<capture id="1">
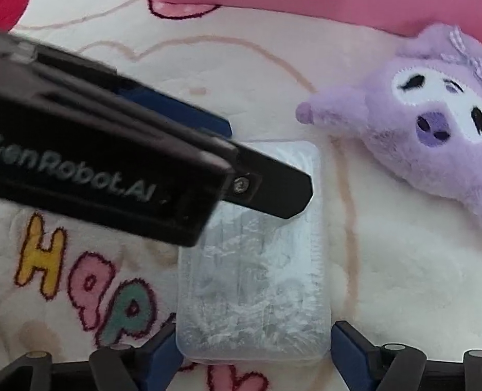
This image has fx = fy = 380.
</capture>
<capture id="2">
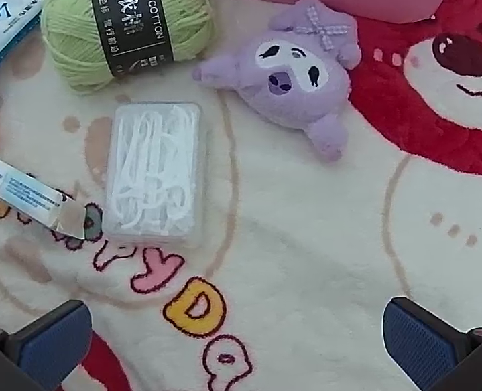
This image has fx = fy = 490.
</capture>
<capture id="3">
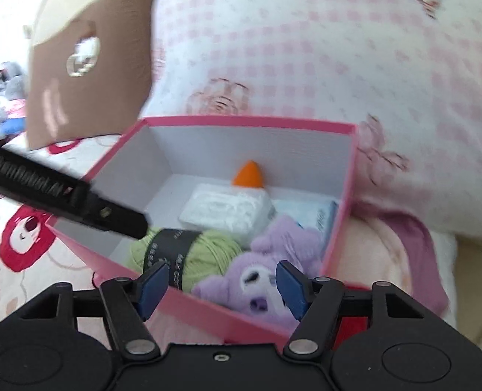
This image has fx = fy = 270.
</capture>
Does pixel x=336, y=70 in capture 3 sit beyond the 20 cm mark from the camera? Yep.
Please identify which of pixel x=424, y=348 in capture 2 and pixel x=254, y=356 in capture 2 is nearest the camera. Pixel x=424, y=348 in capture 2.
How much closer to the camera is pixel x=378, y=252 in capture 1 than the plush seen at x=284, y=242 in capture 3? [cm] 7.2 cm.
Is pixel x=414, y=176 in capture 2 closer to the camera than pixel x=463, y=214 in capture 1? Nope.
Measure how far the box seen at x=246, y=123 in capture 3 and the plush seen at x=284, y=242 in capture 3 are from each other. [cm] 14.9 cm.
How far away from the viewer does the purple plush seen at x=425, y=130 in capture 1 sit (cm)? 14.1 cm.
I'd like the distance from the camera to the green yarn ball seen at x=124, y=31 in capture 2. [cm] 29.1 cm.
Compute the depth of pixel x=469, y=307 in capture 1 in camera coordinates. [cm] 13.8 cm.
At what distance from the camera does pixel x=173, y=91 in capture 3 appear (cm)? 40.0 cm.
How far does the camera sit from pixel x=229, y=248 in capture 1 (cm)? 13.4 cm.
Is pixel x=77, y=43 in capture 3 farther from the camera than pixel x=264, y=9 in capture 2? Yep.
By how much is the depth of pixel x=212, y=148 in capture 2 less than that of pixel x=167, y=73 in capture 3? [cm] 8.2 cm.
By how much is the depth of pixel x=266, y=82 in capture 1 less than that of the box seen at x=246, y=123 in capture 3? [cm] 11.0 cm.
